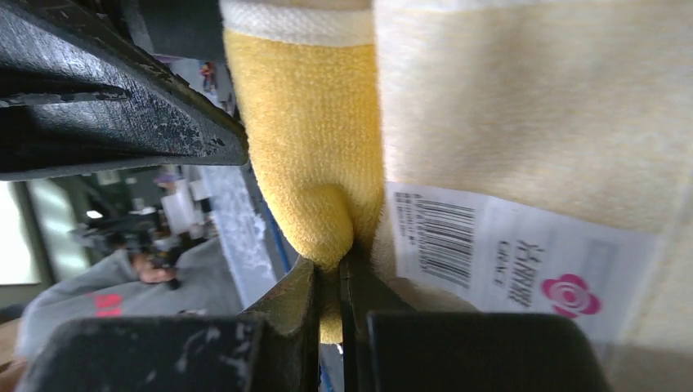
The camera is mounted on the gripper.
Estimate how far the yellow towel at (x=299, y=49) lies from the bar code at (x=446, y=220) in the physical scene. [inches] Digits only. 2.2
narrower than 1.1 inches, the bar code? Yep.
